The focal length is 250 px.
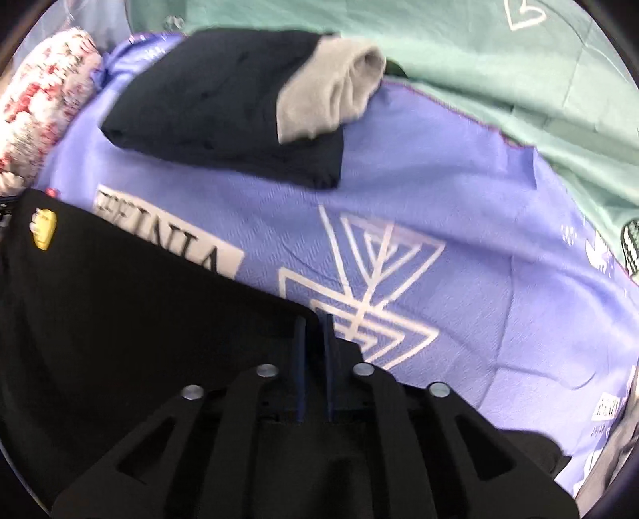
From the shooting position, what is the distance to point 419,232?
0.397 ft

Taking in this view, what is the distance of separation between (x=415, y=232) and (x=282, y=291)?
74 mm

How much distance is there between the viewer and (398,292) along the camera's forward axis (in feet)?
0.366

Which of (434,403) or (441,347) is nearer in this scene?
(434,403)

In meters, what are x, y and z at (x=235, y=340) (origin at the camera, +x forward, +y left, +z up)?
(0.096, 0.035, -0.032)

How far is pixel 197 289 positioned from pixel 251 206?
0.050 m

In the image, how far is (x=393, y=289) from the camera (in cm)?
11.2

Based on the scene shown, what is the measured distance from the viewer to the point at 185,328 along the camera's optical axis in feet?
0.314

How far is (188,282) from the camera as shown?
0.335 feet

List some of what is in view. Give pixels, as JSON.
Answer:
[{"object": "green sheet", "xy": [479, 60]}, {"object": "folded black garment", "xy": [224, 108]}]

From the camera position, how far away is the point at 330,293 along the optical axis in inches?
4.36

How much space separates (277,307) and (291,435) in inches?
2.27

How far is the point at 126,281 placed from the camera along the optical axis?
99 mm

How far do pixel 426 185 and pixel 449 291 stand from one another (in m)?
0.061

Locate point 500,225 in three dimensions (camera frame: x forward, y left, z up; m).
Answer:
(0.120, -0.113, 0.023)

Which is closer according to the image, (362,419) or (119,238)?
(362,419)

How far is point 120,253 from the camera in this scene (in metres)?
0.103
